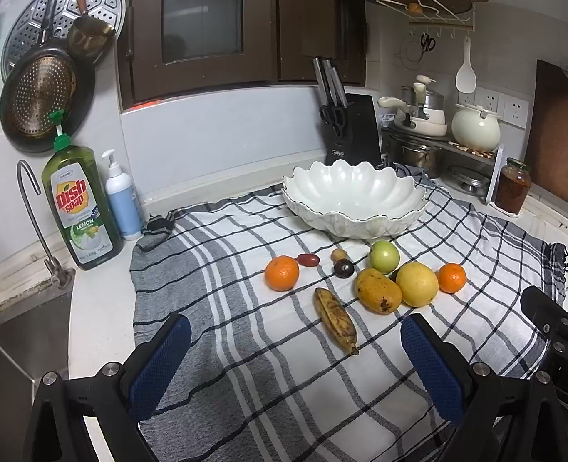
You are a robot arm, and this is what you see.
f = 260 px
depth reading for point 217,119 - 53 centimetres
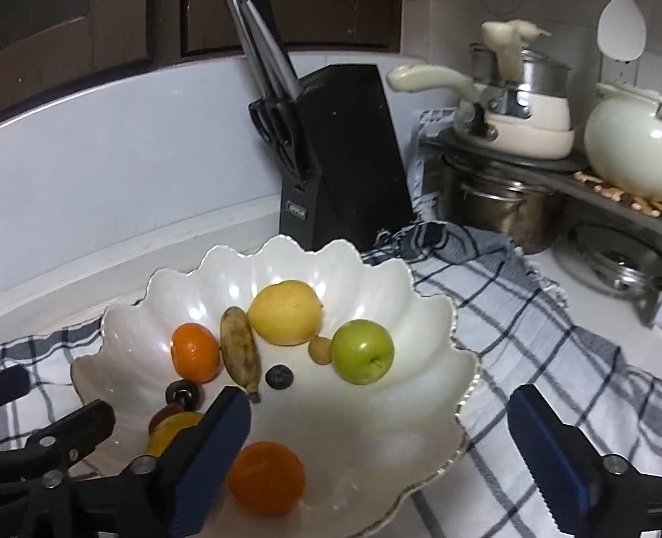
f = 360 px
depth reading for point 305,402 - 26 centimetres
